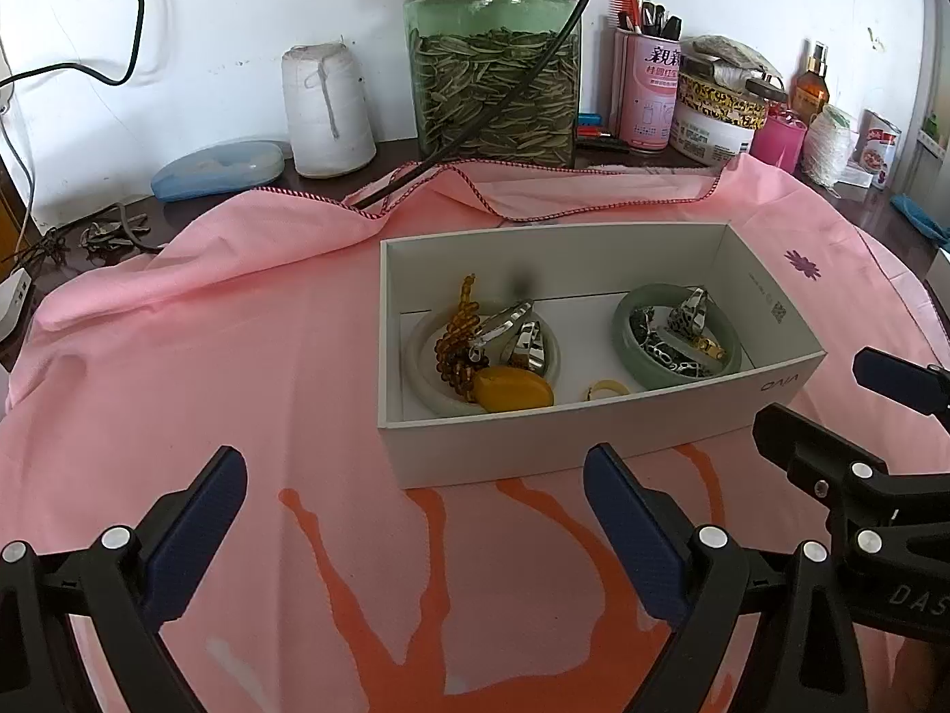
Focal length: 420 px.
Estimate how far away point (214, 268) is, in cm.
22.5
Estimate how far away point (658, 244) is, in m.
0.184
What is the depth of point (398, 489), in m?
0.151
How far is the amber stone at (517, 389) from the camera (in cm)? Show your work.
Actual span ≈ 3.1 cm
Endpoints: (472, 389), (552, 389)
Span in pixels = 552 - 472 = 80 px
Distance from the camera = focal length · actual span / span in pixels = 420 · 3.1 / 80 = 16.3 cm
